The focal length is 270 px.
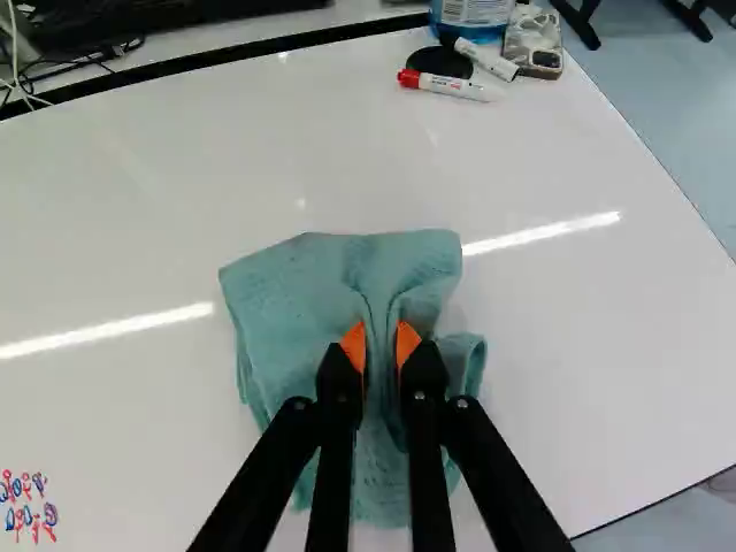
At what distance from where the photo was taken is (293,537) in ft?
0.612

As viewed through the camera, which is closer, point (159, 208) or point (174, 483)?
point (174, 483)

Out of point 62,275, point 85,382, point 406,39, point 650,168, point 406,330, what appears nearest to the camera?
point 406,330

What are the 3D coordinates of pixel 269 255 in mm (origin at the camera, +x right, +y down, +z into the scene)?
(-93, -26, 236)

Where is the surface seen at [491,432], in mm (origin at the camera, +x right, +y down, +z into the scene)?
(46, 59, 109)

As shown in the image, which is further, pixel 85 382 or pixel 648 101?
pixel 648 101

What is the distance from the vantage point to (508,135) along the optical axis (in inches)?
12.66

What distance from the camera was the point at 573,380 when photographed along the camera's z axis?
0.223 meters

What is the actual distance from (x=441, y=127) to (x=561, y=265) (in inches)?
8.22

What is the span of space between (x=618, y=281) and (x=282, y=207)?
1.109ft

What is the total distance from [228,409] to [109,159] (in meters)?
0.331

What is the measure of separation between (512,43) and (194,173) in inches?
17.48

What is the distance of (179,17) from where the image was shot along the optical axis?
15.27 inches

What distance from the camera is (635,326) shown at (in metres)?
0.239

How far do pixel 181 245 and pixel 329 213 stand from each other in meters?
0.151

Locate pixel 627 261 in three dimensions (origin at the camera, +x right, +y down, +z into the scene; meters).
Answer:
(0.242, -0.024, 0.262)

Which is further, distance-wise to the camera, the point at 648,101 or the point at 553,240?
the point at 648,101

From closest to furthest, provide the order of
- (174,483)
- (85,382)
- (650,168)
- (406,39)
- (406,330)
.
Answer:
1. (406,330)
2. (174,483)
3. (85,382)
4. (650,168)
5. (406,39)

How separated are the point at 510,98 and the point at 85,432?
0.552 meters

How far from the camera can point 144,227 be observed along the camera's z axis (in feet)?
0.924

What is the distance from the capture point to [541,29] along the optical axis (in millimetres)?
379

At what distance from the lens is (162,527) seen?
0.188 meters

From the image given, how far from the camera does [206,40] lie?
15.38 inches
